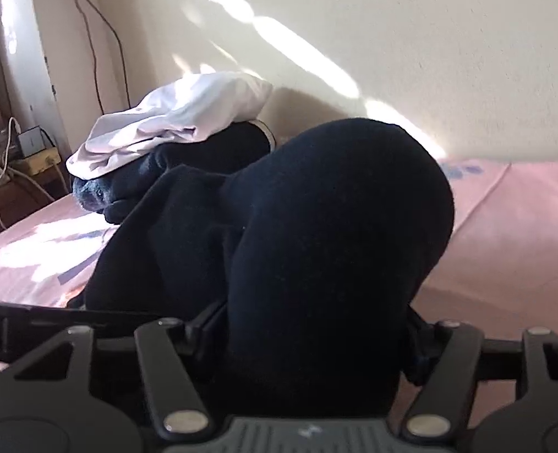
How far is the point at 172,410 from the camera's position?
6.3 cm

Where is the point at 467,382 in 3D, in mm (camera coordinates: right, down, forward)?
(34, 29, 67)

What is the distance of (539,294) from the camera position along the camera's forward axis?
0.228 meters

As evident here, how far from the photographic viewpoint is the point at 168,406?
0.210 ft

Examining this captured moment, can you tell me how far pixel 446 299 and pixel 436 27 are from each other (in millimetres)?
235

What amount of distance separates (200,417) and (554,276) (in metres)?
0.268

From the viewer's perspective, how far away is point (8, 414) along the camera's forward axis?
0.182 feet

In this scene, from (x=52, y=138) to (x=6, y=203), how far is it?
0.184 meters

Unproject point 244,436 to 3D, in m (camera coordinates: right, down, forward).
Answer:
(-0.006, 0.032, 0.058)

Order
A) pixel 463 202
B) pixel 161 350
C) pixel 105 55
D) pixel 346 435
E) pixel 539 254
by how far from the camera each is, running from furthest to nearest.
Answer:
pixel 105 55
pixel 463 202
pixel 539 254
pixel 161 350
pixel 346 435

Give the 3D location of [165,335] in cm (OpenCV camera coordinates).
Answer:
(-2.7, 2.5, 9.3)

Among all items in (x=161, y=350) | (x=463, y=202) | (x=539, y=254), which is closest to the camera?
(x=161, y=350)

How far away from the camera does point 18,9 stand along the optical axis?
0.710 meters

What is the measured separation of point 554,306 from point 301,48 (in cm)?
34.9

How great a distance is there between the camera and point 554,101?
27.8 centimetres

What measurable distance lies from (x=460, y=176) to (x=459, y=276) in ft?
0.453

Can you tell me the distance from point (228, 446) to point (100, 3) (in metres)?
0.853

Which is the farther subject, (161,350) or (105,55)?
(105,55)

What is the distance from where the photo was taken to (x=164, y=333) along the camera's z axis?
9.3 cm

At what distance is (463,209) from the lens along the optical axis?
13.67 inches

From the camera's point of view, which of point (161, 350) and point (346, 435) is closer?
point (346, 435)

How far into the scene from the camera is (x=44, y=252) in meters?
0.430
